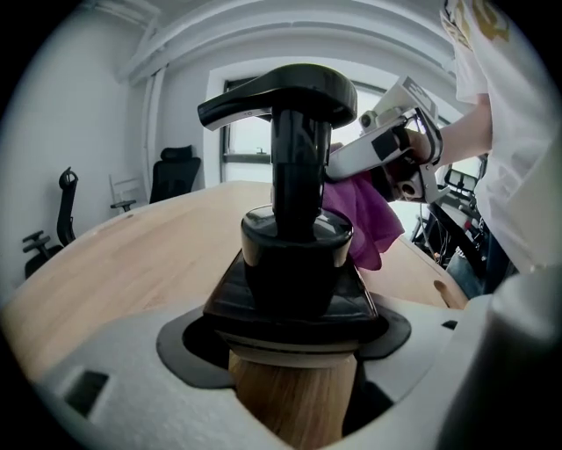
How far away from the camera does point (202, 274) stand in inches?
4.97

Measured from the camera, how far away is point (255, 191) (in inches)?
20.72

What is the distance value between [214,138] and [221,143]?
10.5 centimetres

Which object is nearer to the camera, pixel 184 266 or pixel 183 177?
pixel 184 266

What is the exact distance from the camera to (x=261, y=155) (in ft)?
4.123

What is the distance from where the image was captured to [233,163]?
1.344 m

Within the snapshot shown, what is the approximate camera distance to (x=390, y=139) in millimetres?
88

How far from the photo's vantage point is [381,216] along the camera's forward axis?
0.132 m

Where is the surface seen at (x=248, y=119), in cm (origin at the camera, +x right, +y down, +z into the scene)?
(-38.5, -111.1, 114.8)

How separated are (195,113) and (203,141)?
1.012 ft

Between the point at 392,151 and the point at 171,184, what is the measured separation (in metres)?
1.447

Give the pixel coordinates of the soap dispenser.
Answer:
(294,264)

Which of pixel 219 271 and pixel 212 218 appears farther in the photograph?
pixel 212 218

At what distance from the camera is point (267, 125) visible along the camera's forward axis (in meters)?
1.155

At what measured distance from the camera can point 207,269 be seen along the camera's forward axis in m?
0.135

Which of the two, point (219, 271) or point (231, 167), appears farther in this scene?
point (231, 167)

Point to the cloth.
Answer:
(364, 215)

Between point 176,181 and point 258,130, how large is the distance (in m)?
0.938

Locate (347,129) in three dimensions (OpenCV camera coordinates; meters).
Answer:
(0.589, -0.915, 1.045)
